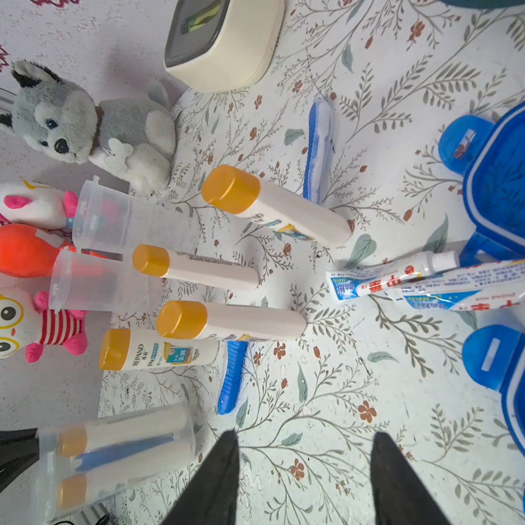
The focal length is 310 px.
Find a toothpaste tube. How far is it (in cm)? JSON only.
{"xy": [350, 284], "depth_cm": 23.7}
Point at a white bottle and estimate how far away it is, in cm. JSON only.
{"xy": [238, 192], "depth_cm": 18.8}
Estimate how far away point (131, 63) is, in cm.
58.1
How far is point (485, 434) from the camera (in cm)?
17.9
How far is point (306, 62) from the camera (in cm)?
34.5
